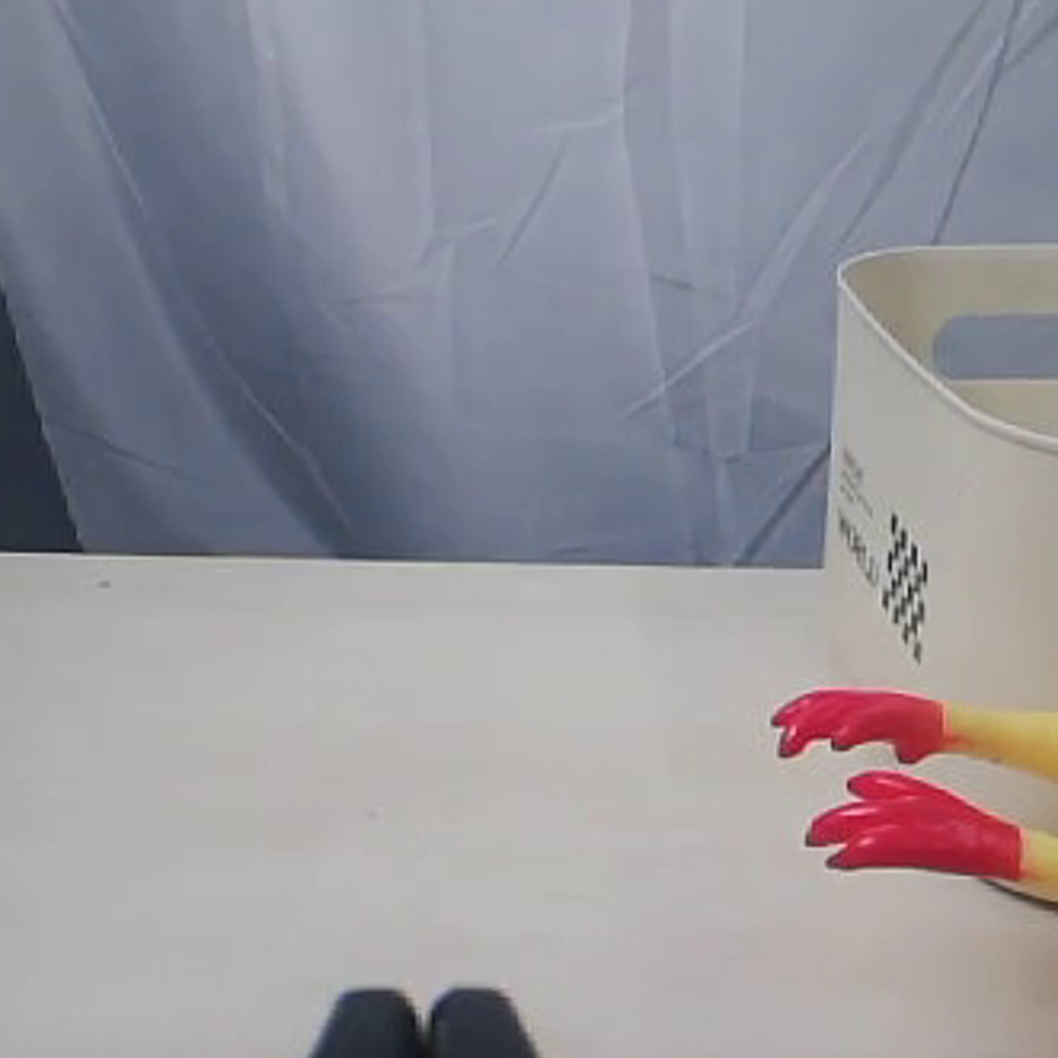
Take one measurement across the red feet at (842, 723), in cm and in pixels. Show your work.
Actual span ~ 4.2 cm
Edges: (771, 720), (944, 729)
Span in the image = sqrt((944 - 771)**2 + (729 - 720)**2) = 173 px
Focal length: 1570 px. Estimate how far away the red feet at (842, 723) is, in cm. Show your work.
Distance = focal length * actual span / span in the image = 1570 * 4.2 / 173 = 38.1 cm
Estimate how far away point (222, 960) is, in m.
0.449
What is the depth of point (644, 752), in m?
0.550
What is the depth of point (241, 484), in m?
0.958
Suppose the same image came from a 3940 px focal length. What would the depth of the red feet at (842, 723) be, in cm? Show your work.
Distance = focal length * actual span / span in the image = 3940 * 4.2 / 173 = 95.7 cm
